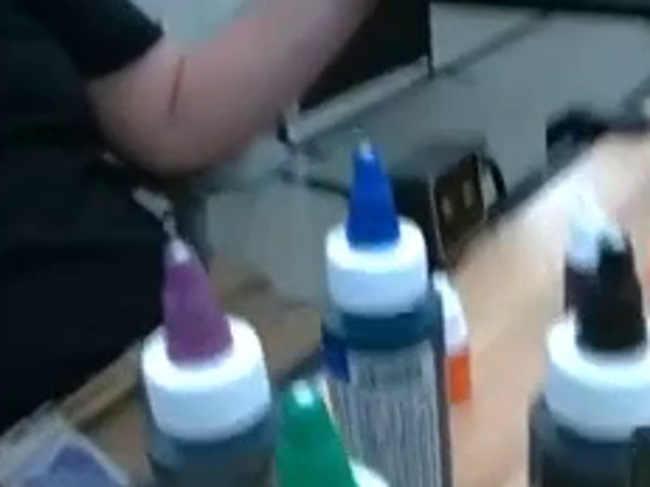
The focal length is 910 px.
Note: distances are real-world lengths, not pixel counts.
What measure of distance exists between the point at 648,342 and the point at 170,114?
2.444 feet

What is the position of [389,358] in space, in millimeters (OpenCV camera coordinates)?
(18, 32, 247)

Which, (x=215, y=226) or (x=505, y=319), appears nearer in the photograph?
(x=505, y=319)

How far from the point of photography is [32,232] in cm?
67.8

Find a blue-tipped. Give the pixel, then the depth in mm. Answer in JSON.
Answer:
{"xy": [381, 358], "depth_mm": 247}

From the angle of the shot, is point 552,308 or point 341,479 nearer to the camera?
point 341,479

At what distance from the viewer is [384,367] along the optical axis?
0.248m

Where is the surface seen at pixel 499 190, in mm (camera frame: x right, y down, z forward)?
(95, -28, 494)

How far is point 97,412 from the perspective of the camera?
0.680m

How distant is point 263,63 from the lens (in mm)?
840

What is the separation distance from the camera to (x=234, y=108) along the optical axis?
34.21 inches

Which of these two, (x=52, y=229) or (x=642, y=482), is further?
(x=52, y=229)

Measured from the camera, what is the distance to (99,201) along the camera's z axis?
2.435 ft

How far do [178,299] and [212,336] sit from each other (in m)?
0.011

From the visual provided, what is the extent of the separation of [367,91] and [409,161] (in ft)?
9.224

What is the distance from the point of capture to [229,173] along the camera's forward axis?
0.929 metres

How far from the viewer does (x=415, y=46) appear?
11.080 ft

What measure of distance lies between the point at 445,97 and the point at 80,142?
7.935 feet

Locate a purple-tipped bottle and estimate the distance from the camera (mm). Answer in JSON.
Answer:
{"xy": [201, 372], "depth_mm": 202}
